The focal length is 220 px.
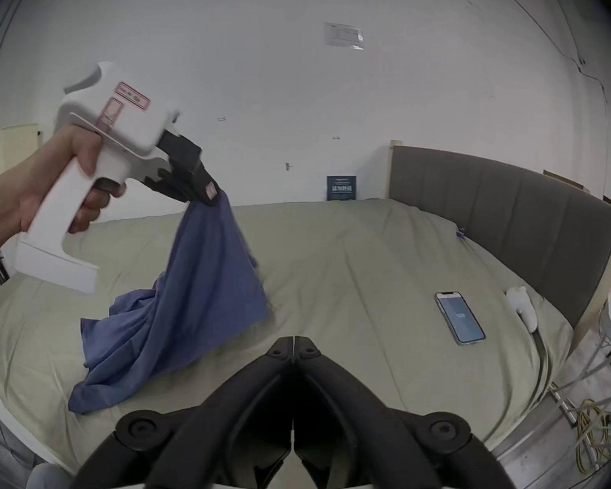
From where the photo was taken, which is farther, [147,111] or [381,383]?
[381,383]

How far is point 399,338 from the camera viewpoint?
34.6cm

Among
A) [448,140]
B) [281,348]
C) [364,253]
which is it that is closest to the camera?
[281,348]

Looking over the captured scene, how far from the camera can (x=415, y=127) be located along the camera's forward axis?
1.150m

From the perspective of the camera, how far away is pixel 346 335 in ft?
1.175

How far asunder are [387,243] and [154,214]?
125.4cm

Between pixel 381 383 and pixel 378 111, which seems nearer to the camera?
pixel 381 383

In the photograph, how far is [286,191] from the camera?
3.973 feet

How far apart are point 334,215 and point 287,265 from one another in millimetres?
416

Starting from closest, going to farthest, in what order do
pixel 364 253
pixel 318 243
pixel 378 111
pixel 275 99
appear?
pixel 364 253, pixel 318 243, pixel 275 99, pixel 378 111

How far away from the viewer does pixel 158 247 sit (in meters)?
0.647

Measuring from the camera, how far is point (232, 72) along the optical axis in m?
0.879

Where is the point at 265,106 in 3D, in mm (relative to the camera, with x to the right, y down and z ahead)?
(-202, -725, 993)

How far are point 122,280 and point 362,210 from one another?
0.943 m

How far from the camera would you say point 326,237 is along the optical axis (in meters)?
0.702

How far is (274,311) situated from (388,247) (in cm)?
40.0

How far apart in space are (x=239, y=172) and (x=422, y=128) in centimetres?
116.9

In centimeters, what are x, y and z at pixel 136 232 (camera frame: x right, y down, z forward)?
(-75.1, -5.8, 78.7)

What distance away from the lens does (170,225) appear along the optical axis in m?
0.855

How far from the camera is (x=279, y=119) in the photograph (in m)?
1.038

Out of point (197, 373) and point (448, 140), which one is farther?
point (448, 140)

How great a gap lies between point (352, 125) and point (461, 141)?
876mm

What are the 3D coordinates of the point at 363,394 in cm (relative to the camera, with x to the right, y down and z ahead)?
(2.1, 5.2, 6.3)
